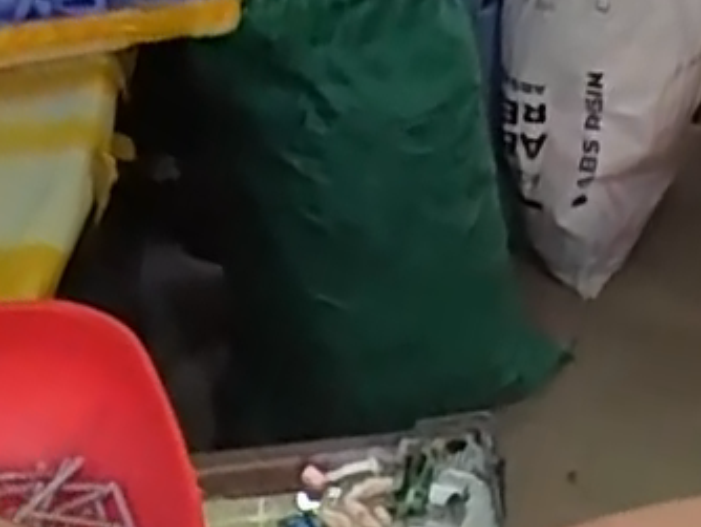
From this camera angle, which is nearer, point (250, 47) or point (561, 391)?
point (250, 47)

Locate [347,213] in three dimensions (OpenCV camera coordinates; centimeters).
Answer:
(-0.3, -5.9, 142.0)

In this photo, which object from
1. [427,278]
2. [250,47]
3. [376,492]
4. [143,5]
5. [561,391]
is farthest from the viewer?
[561,391]

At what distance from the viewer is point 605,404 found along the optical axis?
5.710 feet

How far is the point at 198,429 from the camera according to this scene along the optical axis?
5.569 feet

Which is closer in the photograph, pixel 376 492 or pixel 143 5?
pixel 376 492

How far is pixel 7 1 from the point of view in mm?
1141

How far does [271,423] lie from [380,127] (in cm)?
53.6

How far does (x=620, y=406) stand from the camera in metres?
1.73

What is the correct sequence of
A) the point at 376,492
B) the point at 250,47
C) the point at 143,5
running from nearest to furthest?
the point at 376,492, the point at 143,5, the point at 250,47

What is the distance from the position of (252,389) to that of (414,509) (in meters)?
1.22

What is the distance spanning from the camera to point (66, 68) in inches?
46.28

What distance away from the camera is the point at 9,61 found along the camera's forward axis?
114.0 cm

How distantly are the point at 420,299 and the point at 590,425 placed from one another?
33.6cm

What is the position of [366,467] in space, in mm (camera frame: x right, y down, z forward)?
(8, 99, 576)

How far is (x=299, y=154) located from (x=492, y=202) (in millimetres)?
300

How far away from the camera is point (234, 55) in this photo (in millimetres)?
1379

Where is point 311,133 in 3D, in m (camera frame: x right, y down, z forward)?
(-0.044, -0.151, 1.413)

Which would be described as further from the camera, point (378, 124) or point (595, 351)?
point (595, 351)

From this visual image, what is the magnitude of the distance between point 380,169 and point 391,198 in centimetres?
4.6

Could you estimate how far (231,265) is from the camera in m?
1.85

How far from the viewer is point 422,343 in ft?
5.18

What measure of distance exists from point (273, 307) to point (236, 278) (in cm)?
7.5
